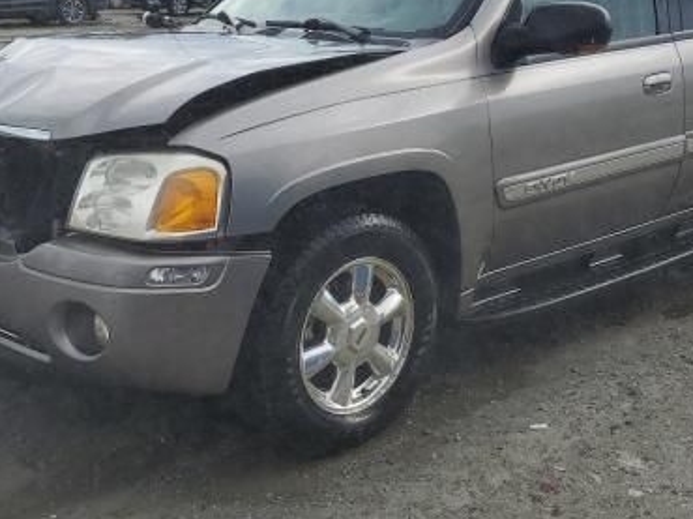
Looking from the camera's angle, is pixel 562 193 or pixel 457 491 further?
pixel 562 193

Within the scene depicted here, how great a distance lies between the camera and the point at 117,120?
9.87ft

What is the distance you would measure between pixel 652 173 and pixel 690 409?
3.37ft

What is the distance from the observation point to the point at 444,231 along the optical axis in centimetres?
365

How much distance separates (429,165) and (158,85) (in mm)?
937

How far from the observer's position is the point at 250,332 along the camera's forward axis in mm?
3174

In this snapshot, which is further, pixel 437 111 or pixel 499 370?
pixel 499 370

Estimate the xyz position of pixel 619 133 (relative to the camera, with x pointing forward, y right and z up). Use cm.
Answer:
(417, 110, 51)

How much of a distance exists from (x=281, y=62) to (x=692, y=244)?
247cm

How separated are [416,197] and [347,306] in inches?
18.8

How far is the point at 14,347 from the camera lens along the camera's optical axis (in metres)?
3.12

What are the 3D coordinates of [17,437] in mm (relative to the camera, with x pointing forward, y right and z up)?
(3582, -1130, -610)

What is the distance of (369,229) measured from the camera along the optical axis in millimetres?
3304

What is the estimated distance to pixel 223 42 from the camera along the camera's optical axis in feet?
12.8

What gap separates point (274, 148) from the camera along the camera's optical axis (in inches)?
121

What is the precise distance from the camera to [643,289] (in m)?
5.42

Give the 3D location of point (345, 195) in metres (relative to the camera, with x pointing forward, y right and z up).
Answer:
(3.36, 0.00, 0.21)

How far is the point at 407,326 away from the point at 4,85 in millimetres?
1584

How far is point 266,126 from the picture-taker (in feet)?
10.1

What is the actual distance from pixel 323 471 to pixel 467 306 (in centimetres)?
81

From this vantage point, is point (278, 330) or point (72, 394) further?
point (72, 394)
